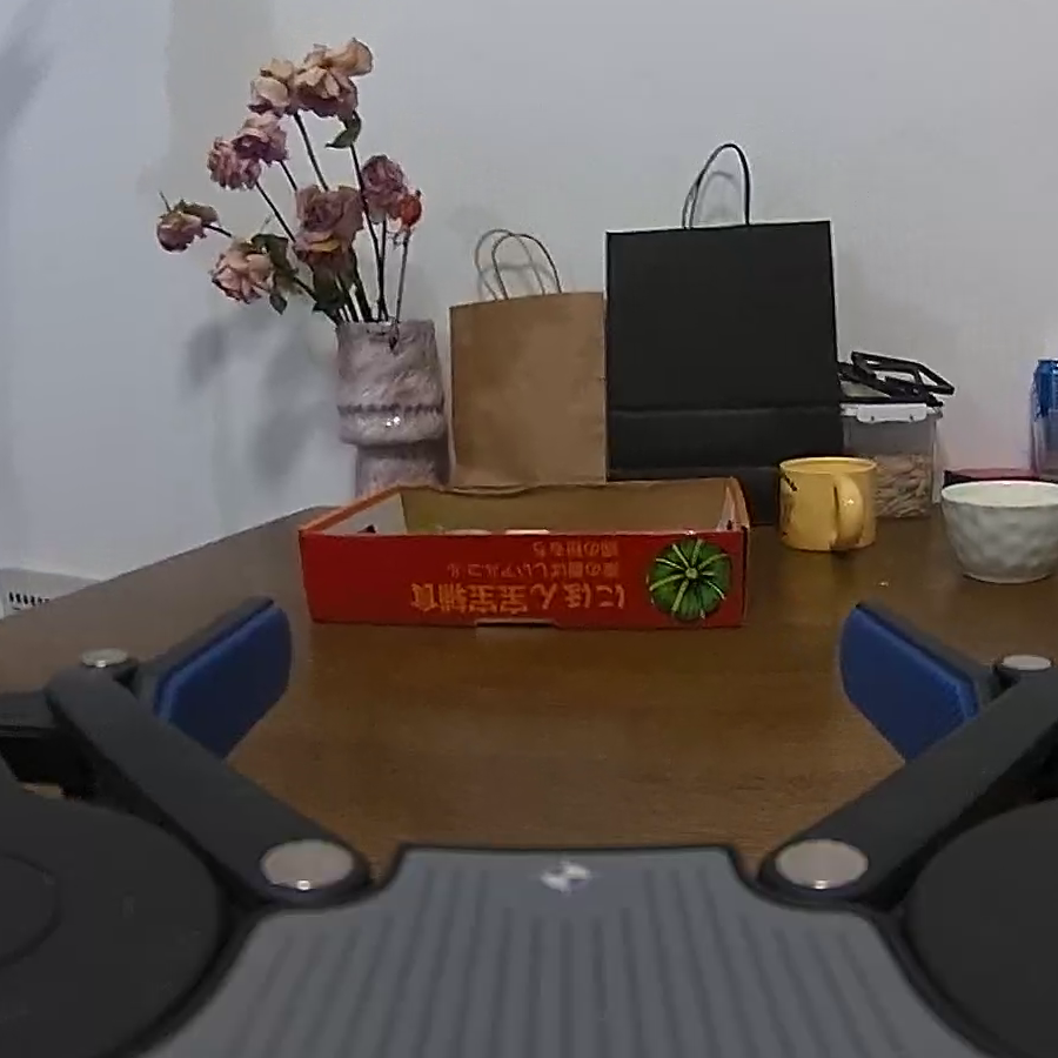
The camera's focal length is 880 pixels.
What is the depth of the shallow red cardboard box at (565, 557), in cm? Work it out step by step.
Real size ≈ 32.9 cm
Endpoints: (300, 563), (748, 553)
Apparent size = √((748 - 300)² + (563 - 553)²) = 448 px
Depth = focal length · real size / apparent size = 880 · 32.9 / 448 = 64.6 cm
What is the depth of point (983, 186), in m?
0.953
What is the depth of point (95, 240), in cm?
128.1
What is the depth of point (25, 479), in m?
1.360
